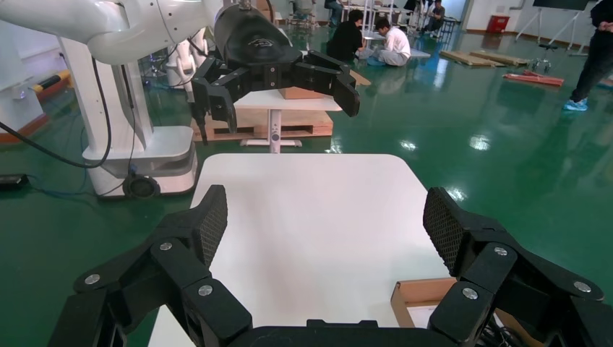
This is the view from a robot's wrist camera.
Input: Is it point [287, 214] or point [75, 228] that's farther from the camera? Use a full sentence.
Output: Out of point [287, 214] and point [75, 228], the one further from the camera is point [75, 228].
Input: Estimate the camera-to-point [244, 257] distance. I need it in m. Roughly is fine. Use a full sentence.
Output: In camera coordinates, point [244, 257] has a depth of 0.59 m.
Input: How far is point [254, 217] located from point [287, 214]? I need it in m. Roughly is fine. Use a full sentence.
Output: A straight line from point [254, 217] to point [287, 214] would be 0.07 m long.
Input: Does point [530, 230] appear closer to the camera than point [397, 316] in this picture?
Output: no
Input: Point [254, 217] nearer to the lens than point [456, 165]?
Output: yes
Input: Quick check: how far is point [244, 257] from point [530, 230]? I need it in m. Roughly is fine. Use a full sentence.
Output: The Euclidean distance from point [244, 257] to point [530, 230] measures 1.86 m.
